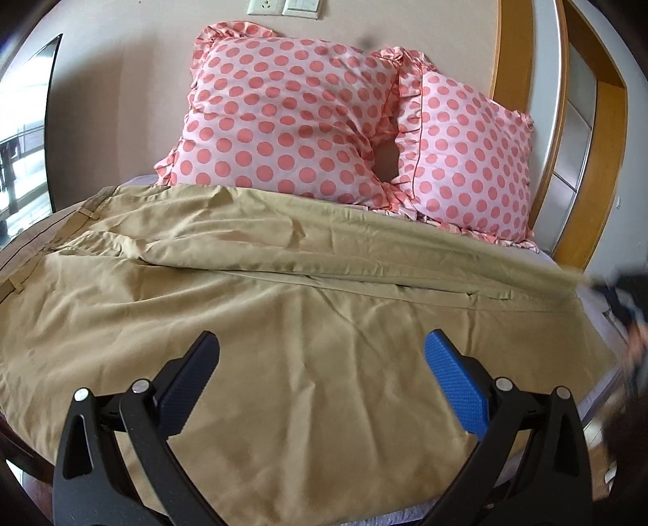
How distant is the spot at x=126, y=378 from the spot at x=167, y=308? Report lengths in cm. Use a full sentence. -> From the spot at x=167, y=308 to the spot at x=126, y=378 it is 7.4 cm.
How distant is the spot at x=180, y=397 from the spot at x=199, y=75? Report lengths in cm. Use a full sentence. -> From the spot at x=199, y=75 to the spot at x=180, y=397 it is 61.8 cm.
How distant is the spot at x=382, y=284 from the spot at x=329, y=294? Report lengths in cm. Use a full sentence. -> From the spot at x=329, y=294 to the spot at x=382, y=284 it is 6.6 cm.
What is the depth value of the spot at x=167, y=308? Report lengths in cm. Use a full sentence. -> From the lens, the spot at x=167, y=308 is about 18.0 cm away.
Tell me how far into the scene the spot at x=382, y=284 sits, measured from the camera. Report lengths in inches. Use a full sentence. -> The distance from the camera to the spot at x=382, y=284 is 10.5 in.
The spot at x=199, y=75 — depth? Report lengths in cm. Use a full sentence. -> The spot at x=199, y=75 lies at roughly 38.9 cm from the camera.
